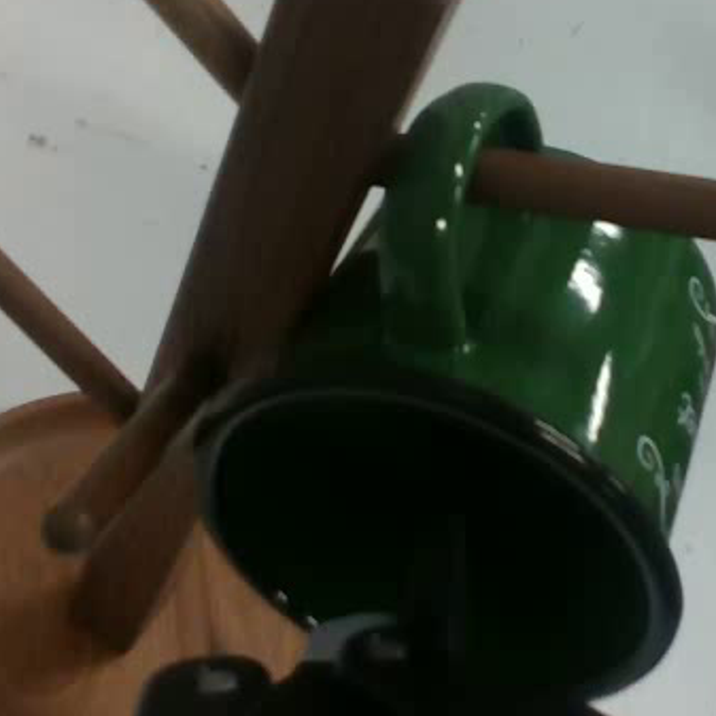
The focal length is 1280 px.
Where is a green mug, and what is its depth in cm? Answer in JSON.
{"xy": [487, 385], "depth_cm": 20.7}
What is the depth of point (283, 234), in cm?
23.8
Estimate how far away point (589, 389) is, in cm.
21.5
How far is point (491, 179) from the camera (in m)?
0.21
